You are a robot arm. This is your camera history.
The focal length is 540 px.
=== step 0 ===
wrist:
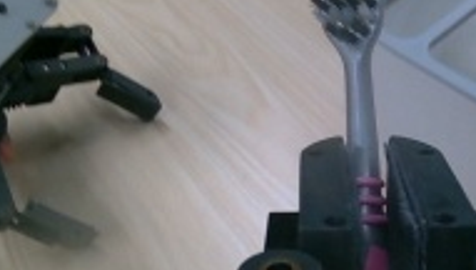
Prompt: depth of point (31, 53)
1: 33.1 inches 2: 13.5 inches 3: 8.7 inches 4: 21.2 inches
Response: 2

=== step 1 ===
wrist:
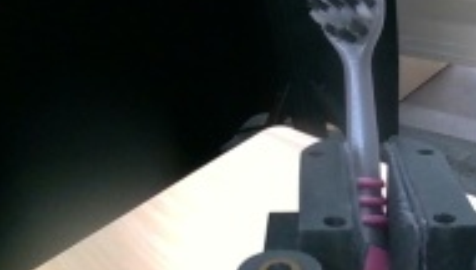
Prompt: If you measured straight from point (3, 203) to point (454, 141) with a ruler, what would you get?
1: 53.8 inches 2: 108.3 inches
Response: 1

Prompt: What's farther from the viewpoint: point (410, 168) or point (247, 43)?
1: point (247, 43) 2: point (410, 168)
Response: 1

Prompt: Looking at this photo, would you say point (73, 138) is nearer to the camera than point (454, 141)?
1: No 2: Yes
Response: 2

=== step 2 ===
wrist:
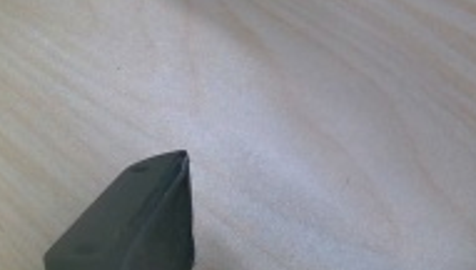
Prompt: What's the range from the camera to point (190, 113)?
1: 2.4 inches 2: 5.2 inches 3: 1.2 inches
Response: 2

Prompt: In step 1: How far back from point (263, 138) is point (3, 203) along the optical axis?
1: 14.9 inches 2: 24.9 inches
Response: 2

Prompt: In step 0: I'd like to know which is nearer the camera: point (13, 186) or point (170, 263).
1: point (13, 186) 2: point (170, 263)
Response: 2

